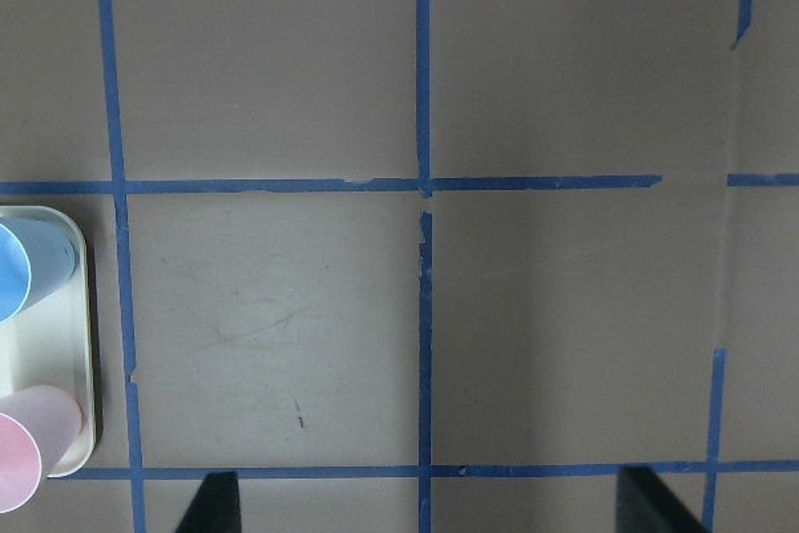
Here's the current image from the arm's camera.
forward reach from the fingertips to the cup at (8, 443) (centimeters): 30.7
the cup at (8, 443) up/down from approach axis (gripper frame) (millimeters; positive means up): -121
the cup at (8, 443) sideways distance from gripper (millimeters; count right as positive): -303
